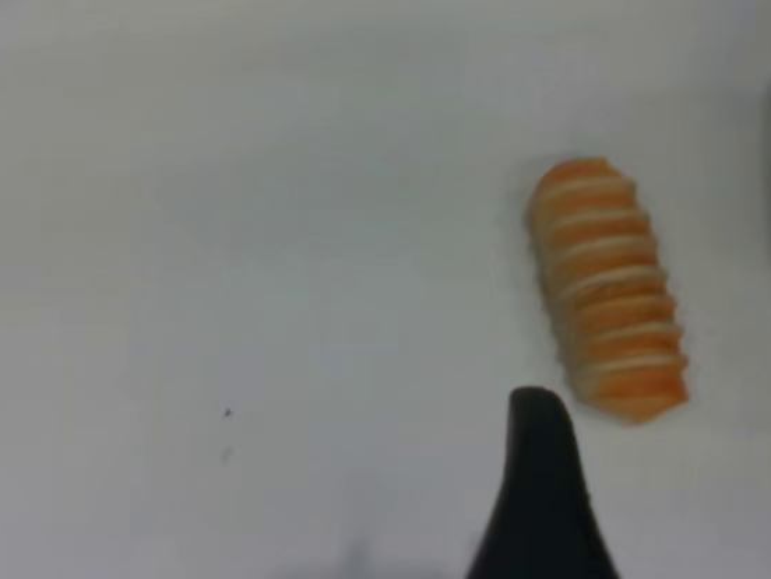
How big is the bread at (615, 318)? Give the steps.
Real span ≈ 14.8 cm
Opposite edges: (568, 160), (646, 420)
Span in the image = √((646 − 568)² + (420 − 160)²) = 271 px
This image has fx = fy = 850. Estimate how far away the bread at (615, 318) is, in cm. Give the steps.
Distance = focal length × real span ÷ span in the image = 850 × 14.8 ÷ 271 = 46.4 cm
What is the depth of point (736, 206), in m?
0.509
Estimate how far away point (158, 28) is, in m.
0.556
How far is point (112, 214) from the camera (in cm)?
50.5
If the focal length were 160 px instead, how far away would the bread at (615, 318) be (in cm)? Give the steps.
Distance = focal length × real span ÷ span in the image = 160 × 14.8 ÷ 271 = 8.7 cm
